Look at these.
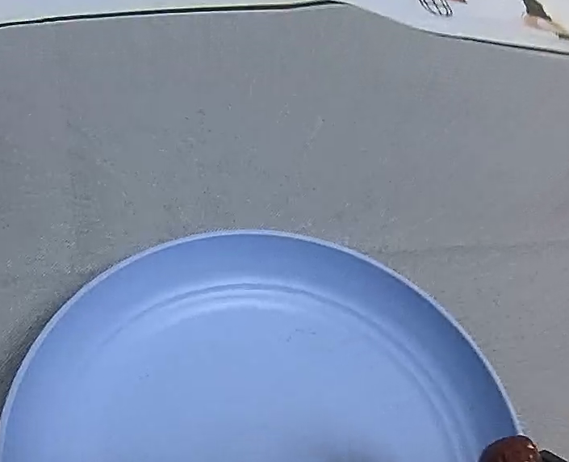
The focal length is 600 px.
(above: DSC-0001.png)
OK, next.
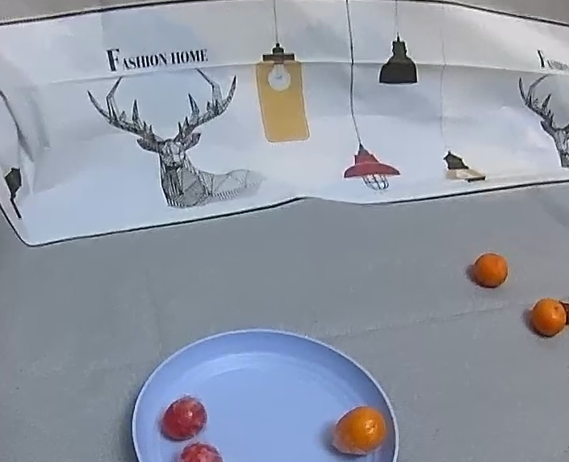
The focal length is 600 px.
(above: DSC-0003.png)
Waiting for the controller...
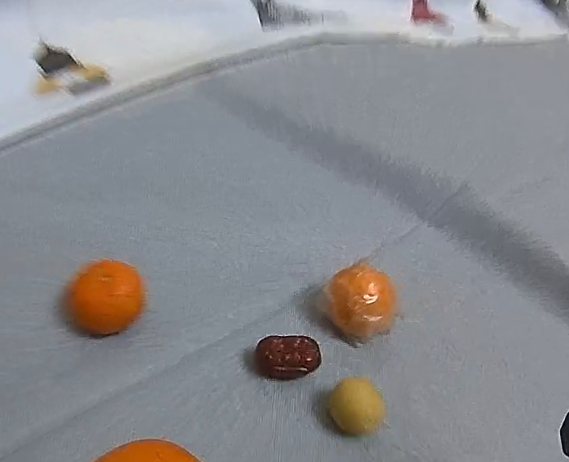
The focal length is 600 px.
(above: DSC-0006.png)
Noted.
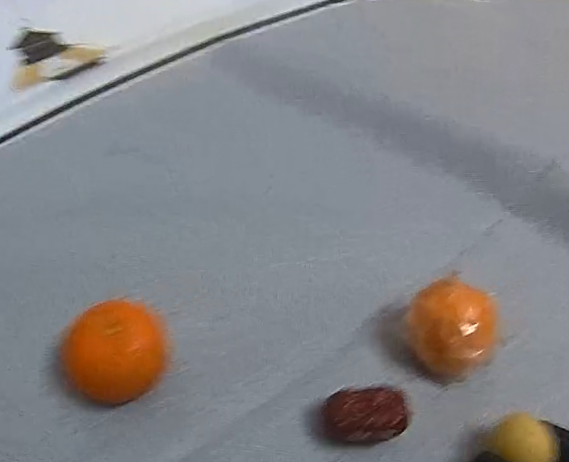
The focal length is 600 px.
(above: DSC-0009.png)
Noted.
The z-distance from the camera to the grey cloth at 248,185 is 293 millimeters.
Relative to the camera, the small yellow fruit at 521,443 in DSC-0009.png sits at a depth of 190 millimeters.
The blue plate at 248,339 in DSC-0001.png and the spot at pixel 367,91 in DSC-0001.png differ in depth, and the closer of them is the blue plate at 248,339 in DSC-0001.png.
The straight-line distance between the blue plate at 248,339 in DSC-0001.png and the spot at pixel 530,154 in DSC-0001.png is 266 millimeters.
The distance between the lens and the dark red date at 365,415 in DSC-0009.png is 204 millimeters.
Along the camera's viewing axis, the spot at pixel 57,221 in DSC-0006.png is 329 millimeters out.
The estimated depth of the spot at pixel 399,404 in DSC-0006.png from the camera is 294 millimeters.
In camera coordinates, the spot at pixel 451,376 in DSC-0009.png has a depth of 230 millimeters.
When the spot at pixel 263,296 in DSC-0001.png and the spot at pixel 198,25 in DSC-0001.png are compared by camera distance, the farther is the spot at pixel 198,25 in DSC-0001.png.
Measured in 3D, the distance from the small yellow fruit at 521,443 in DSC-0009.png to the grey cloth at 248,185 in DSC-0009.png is 171 millimeters.
